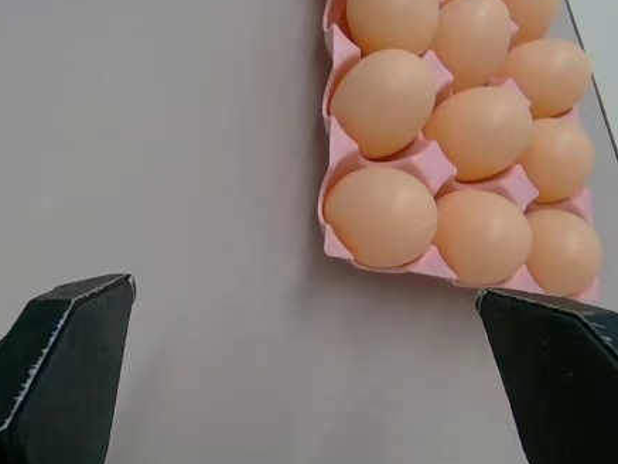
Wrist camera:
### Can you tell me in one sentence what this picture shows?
A pink tray of brown eggs sits on a plain grey surface, with two dark gripper fingers reaching in from the lower corners.

### depth check: the carton at (331, 136) vs the surface at (86, 344), which is farther
The carton at (331, 136).

### what is distance of the surface at (402, 186) to the camera
Measure in m.
About 0.208 meters.

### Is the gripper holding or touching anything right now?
Nothing, it looks empty.

### Work out how far the surface at (372, 190) is from the camera's viewpoint. Measure in m.
About 0.208 meters.

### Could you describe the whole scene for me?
The camera looks down at a smooth, pale grey surface that is mostly bare. Toward the upper right is a pink tray filled with brown eggs, partly cut off by the top of the picture. Two dark gripper fingers are spread apart at the lower left and lower right.

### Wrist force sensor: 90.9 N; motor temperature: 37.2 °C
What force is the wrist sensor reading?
90.9 N

